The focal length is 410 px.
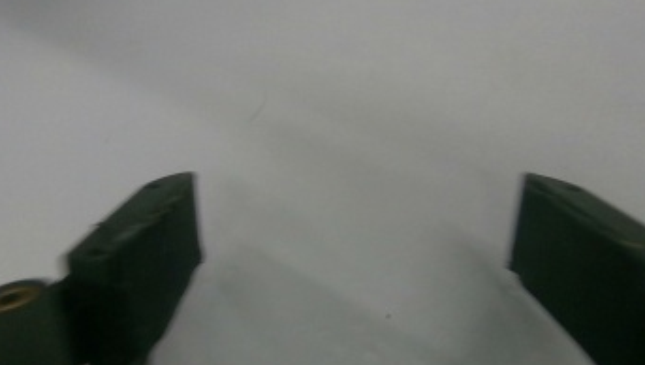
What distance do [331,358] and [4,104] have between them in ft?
0.444

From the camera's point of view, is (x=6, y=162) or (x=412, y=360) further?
(x=6, y=162)

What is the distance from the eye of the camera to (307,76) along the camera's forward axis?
14.2 cm

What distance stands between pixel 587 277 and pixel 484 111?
0.254 feet

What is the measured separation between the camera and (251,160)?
0.125m

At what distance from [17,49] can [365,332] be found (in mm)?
158

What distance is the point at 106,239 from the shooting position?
6.3 centimetres

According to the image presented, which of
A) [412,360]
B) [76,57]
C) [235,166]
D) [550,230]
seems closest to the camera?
[550,230]

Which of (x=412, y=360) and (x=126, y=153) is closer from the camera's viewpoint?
(x=412, y=360)

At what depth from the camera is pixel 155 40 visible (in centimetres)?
15.1

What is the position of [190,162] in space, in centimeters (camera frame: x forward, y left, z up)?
(12.5, 4.1, 0.6)

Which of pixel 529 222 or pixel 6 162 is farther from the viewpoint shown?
pixel 6 162

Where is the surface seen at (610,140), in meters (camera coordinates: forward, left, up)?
(0.130, -0.091, 0.014)

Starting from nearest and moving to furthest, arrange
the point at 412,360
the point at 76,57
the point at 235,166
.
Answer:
the point at 412,360
the point at 235,166
the point at 76,57

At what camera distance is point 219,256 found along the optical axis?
11.1cm

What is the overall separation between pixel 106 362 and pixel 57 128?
0.097m

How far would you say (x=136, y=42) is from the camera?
15.0cm

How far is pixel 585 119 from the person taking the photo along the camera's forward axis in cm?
13.4

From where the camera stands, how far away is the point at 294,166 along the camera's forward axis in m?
0.124

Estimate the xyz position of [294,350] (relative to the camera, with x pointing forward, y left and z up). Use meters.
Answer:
(0.101, 0.007, -0.041)

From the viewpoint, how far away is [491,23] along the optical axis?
0.510ft

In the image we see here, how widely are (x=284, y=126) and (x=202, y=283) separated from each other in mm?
54
